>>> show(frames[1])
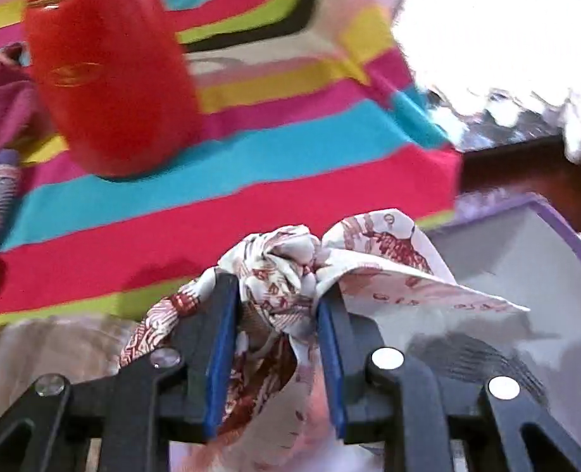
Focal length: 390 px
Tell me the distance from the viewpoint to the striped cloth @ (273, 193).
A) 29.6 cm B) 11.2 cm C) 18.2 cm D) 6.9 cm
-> A) 29.6 cm
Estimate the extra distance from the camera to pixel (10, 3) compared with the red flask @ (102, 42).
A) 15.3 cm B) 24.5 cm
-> B) 24.5 cm
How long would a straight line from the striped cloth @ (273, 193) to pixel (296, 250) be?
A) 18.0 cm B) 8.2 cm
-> A) 18.0 cm
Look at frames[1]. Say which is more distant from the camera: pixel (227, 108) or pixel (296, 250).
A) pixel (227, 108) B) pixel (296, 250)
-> A) pixel (227, 108)
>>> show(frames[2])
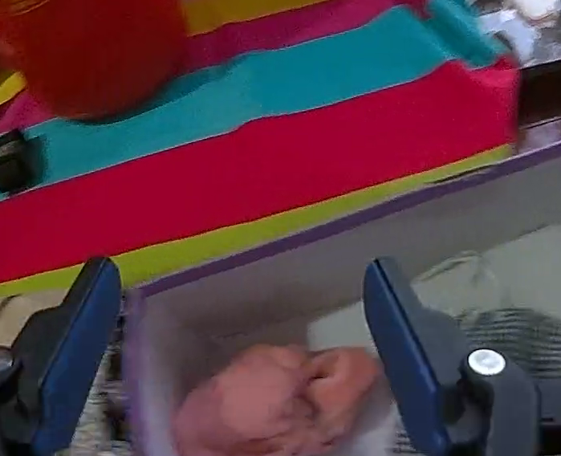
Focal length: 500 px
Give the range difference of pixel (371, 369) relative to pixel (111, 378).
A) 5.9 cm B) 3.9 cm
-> A) 5.9 cm
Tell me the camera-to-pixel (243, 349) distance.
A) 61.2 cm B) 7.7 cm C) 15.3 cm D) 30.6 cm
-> D) 30.6 cm
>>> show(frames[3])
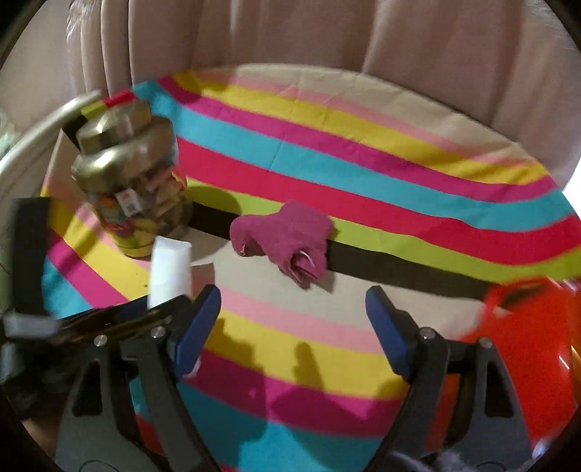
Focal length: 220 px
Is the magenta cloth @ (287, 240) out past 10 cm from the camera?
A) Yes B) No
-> A) Yes
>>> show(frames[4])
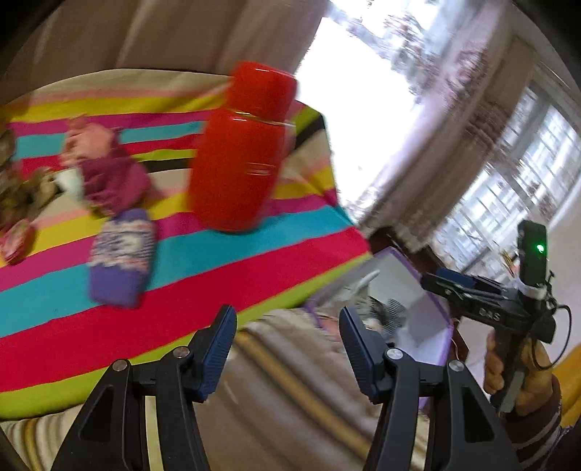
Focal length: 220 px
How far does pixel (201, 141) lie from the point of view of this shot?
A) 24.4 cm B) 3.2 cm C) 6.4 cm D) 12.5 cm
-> A) 24.4 cm
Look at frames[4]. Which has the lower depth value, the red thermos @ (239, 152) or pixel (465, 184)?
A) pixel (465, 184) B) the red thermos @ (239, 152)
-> B) the red thermos @ (239, 152)
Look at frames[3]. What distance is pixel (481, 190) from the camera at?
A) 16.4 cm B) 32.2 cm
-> B) 32.2 cm
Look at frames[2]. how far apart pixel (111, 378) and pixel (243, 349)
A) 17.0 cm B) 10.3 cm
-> B) 10.3 cm
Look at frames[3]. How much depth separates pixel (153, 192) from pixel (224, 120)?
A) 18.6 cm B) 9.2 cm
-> A) 18.6 cm
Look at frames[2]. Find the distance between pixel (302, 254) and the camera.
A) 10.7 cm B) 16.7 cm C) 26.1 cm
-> C) 26.1 cm
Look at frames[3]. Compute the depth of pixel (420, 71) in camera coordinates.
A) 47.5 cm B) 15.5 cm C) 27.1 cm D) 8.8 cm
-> C) 27.1 cm
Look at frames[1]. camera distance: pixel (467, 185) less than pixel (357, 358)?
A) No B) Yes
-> A) No
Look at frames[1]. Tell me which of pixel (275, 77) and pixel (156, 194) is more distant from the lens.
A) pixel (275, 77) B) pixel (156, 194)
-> A) pixel (275, 77)
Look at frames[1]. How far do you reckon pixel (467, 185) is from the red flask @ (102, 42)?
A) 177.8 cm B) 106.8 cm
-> B) 106.8 cm
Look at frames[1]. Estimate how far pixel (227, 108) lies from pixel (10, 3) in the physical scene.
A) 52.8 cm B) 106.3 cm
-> A) 52.8 cm
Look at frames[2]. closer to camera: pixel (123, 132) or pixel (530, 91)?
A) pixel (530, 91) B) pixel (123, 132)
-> B) pixel (123, 132)
